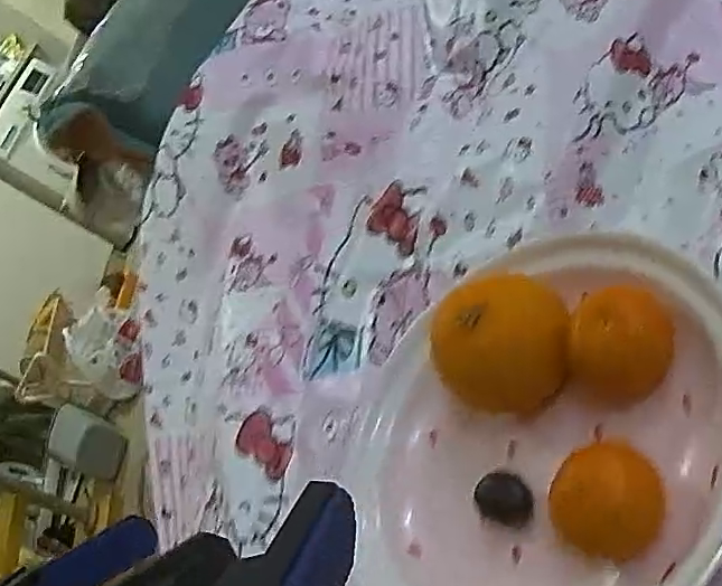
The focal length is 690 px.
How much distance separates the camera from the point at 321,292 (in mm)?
450

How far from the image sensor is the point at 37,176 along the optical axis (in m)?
2.557

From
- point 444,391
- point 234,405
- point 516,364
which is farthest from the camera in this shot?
point 234,405

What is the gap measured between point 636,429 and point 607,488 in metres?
0.045

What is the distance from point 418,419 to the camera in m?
0.335

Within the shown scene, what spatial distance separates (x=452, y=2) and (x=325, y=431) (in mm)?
319

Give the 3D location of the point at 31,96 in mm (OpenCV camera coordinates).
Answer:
(-1438, -809, 2621)

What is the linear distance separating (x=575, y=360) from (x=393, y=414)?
108 millimetres

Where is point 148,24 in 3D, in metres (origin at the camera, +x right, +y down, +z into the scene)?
(-0.218, -0.255, 0.616)

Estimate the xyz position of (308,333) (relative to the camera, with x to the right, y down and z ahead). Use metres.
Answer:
(-0.034, 0.025, 0.438)

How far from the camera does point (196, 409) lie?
20.64 inches

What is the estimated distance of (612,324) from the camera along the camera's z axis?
0.816ft

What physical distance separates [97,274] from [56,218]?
28.9 cm

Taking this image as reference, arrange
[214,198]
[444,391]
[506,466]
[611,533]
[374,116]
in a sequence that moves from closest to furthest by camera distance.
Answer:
[611,533] < [506,466] < [444,391] < [374,116] < [214,198]

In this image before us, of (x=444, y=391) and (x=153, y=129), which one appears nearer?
(x=444, y=391)

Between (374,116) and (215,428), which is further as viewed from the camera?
(374,116)

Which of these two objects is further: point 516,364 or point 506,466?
point 506,466

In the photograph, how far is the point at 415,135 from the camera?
457 millimetres

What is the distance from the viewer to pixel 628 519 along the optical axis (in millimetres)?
215

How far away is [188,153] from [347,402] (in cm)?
30.0

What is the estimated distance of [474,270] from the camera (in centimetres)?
34.8

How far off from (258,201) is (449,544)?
0.337m

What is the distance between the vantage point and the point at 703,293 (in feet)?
0.781
